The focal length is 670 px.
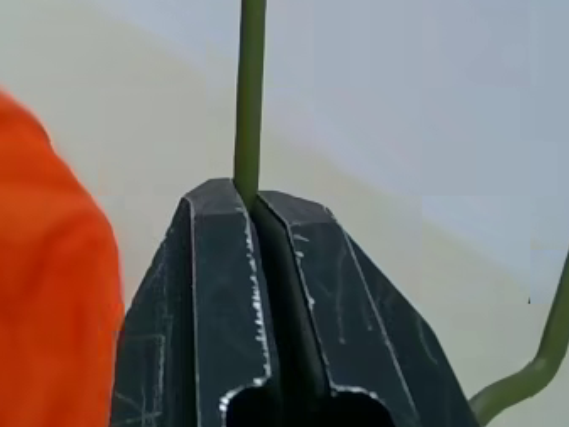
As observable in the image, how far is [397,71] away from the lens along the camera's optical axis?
56.7 centimetres

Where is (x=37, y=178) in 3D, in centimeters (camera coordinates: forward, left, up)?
(35.4, 13.5, 1.9)

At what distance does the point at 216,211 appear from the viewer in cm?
7.9

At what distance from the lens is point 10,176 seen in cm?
34.3

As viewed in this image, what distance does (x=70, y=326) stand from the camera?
29.3 cm

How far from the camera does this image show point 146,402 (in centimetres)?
5.9

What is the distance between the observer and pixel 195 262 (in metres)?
0.071

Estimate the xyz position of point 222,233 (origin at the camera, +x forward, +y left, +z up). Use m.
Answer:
(0.075, 0.007, -0.002)

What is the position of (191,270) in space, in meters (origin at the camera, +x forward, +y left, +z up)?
(0.071, 0.010, -0.006)

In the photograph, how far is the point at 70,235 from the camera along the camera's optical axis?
1.077ft

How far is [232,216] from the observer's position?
78 mm

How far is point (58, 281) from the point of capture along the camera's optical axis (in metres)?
0.307
